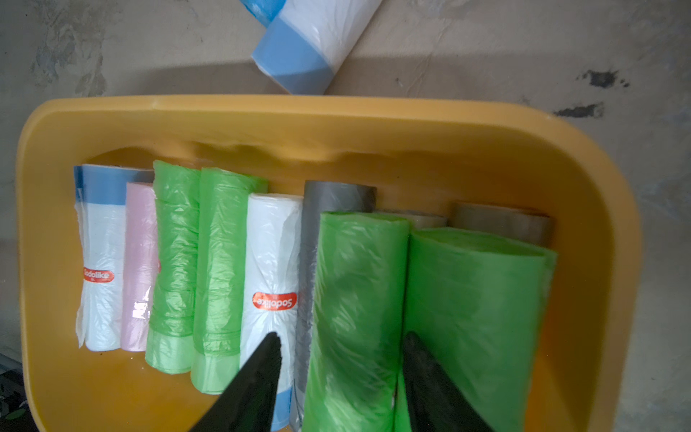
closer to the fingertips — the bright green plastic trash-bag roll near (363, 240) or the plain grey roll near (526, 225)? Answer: The bright green plastic trash-bag roll
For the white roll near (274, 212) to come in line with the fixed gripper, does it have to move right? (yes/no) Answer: Yes
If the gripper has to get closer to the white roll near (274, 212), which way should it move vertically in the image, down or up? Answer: Up
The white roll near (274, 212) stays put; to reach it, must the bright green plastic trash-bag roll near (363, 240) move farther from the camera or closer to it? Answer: Farther
